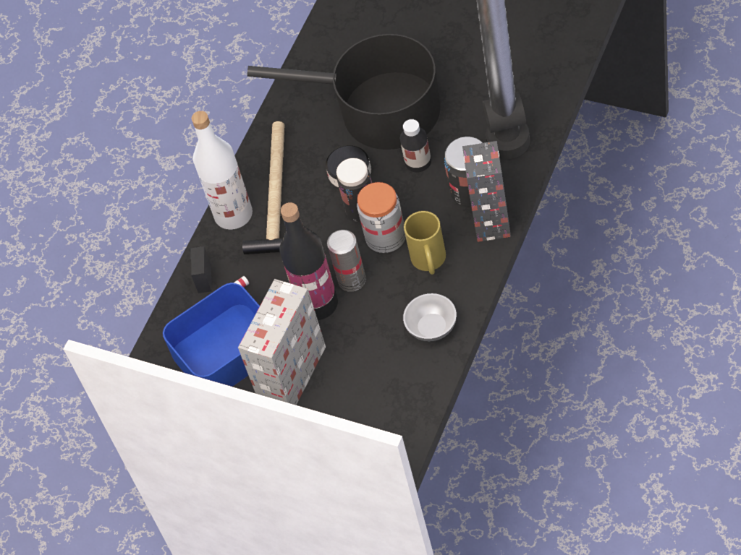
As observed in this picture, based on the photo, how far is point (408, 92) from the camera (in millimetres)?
3794

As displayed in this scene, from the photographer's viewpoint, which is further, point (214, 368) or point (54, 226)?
point (54, 226)

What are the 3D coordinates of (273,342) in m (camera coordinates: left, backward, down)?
(0.167, -3.282, 0.111)

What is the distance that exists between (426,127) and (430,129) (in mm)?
22

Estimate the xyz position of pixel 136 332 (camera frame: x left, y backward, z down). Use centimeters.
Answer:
(53.9, -439.2, 12.6)

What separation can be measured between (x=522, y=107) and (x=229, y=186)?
0.569m

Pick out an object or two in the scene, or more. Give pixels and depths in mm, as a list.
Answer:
- box (283, 343): 3297 mm

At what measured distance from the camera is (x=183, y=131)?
470.1cm

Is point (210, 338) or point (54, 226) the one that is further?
point (54, 226)

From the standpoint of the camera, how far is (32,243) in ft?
15.017

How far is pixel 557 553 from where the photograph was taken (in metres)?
3.937

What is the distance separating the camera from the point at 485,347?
4235 millimetres

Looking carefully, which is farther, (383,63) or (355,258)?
(383,63)

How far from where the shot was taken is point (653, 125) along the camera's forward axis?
4.508 m

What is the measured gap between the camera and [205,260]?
3.572 m

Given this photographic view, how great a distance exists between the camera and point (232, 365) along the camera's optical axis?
3432 millimetres

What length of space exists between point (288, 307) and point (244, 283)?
284mm

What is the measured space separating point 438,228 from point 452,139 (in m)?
0.297
